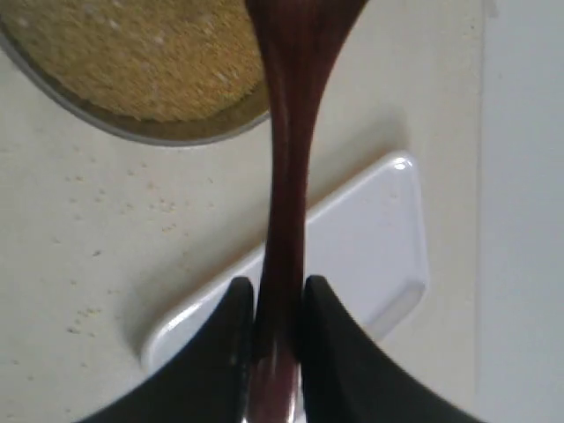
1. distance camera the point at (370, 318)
16.6 inches.
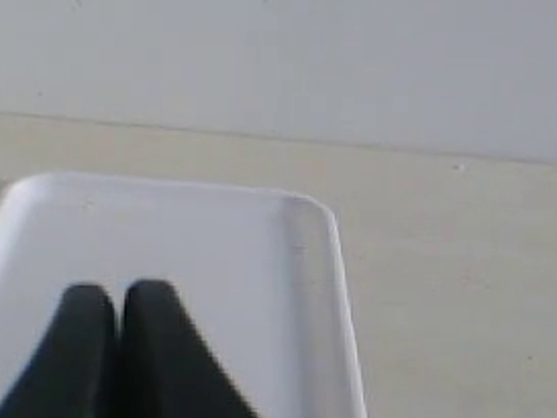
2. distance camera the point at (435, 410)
18.7 inches.
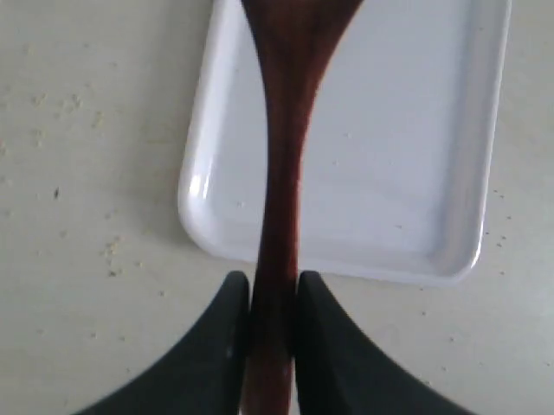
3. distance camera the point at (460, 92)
11.7 inches.
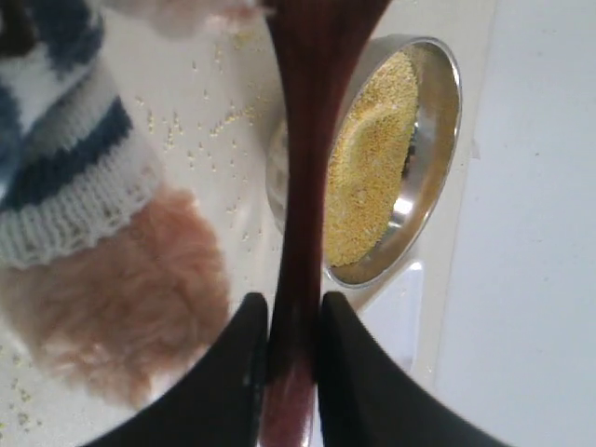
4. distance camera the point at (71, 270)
3.8 inches.
